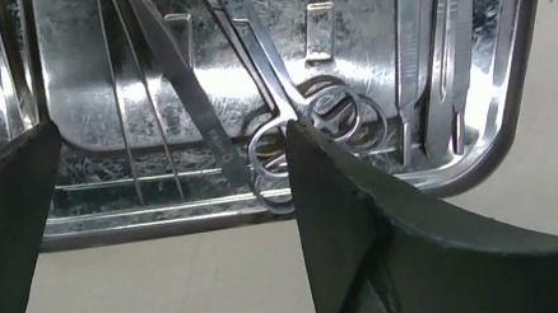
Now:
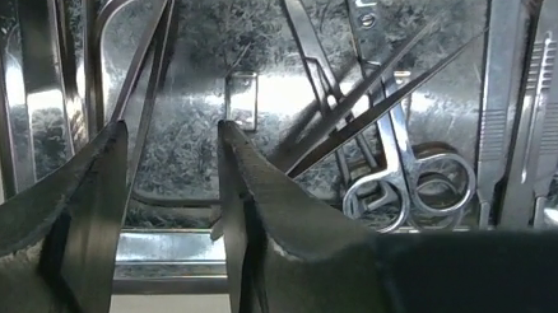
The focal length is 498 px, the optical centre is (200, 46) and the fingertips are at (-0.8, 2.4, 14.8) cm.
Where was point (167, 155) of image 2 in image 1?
[109, 104]
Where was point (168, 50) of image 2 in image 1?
out of view
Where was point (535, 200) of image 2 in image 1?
[456, 115]
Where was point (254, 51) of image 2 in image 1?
out of view
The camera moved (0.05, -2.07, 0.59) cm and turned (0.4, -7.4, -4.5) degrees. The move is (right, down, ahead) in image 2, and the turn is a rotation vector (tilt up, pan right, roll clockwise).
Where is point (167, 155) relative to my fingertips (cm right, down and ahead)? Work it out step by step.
Same point in image 1: (109, 104)
Lens distortion: small
Without the rotation = (109, 104) rotated by (-0.4, 7.4, 4.5) degrees = (170, 102)
Shift in y = 102 - 155 = -53 px
Pixels from centre = 102 - 46 = 56 px
Depth = (focal length * move down - pixels from centre * move ahead) / shift = (498 * (-2.07) - 56 * 0.59) / (-53) = (-1030.86 - 33.04) / (-53) = -1063.9 / (-53) = 20.1 cm
Right of the camera = (x - centre x) * depth / focal length = (167 - 200) * 20.1 / 498 = -1.3 cm
Down from the camera = (y - centre y) * depth / focal length = (155 - 46) * 20.1 / 498 = 4.4 cm
Offset = (right, down, depth) - fingertips = (-1.3, 4.4, 20.1) - (-0.8, 2.4, 14.8) = (-0.5, 2.0, 5.3) cm
Between the fingers? no
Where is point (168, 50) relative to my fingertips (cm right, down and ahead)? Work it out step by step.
Same point in image 1: out of view, so can't triangulate
Depth by eye: about 18.8 cm
Right of the camera = (x - centre x) * depth / focal length = (168 - 200) * 18.8 / 498 = -1.2 cm
Down from the camera = (y - centre y) * depth / focal length = (50 - 46) * 18.8 / 498 = 0.2 cm
Offset = (right, down, depth) - fingertips = (-1.2, 0.2, 18.8) - (-0.8, 2.4, 14.8) = (-0.4, -2.2, 4.0) cm
Between the fingers? no
